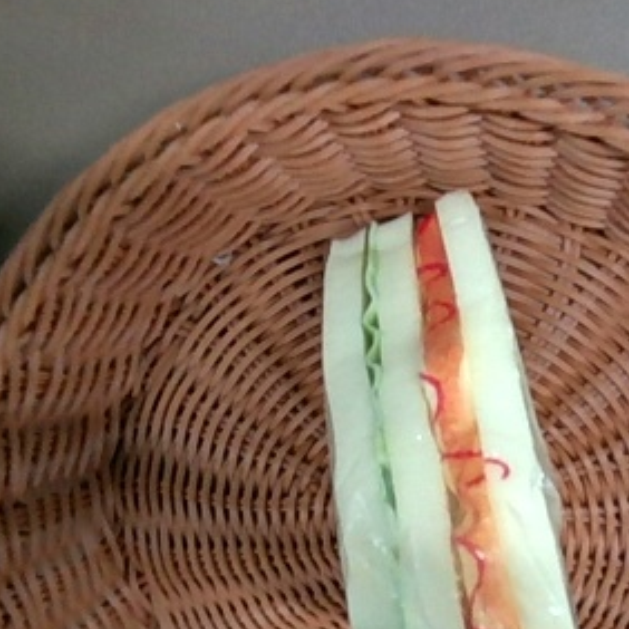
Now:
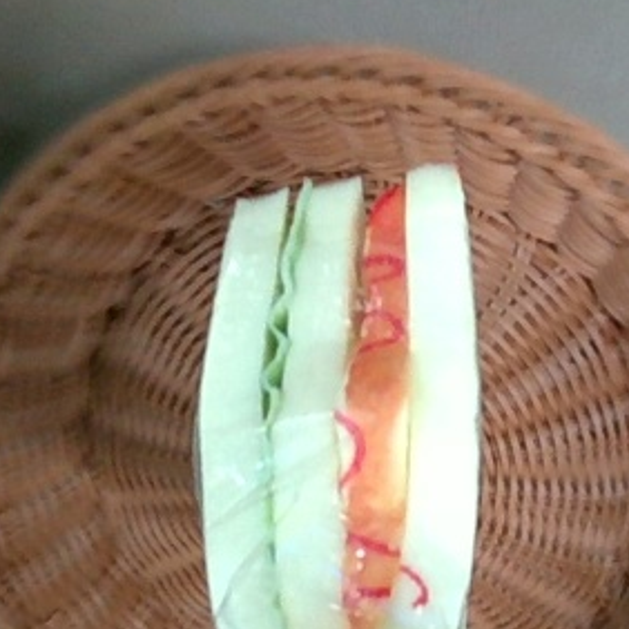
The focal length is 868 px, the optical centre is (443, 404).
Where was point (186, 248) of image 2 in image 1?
[198, 314]
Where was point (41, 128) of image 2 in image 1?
[15, 216]
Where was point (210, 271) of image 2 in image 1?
[231, 332]
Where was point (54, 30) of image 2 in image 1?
[11, 107]
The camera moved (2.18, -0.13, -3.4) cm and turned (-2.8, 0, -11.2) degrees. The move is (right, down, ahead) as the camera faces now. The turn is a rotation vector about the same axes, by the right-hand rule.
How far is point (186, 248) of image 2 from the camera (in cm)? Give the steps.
Same point in image 1: (198, 314)
Lens distortion: small
With the camera's turn undone = (198, 314) rotated by (2.8, 0, 11.2) degrees = (223, 225)
Disparity in x = 223 − 186 = 37 px
Pixels from centre = 223 − 443 = -220 px
Depth = (focal length × move right − pixels from centre × move ahead) ÷ disparity = (868 × 2.18 − (-220) × (-3.4)) ÷ 37 = (1892.24 − 748) ÷ 37 = 1144.24 ÷ 37 = 30.9 cm
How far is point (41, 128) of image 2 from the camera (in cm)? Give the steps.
Same point in image 1: (15, 216)
Lens distortion: small
With the camera's turn undone = (15, 216) rotated by (2.8, 0, 11.2) degrees = (58, 90)
Disparity in y = 90 − 128 = -38 px
Pixels from centre = 90 − 404 = -314 px
Depth = (focal length × move down − pixels from centre × move ahead) ÷ disparity = (868 × (-0.13) − (-314) × (-3.4)) ÷ (-38) = (-112.84 − 1067.6) ÷ (-38) = -1180.44 ÷ (-38) = 31.1 cm
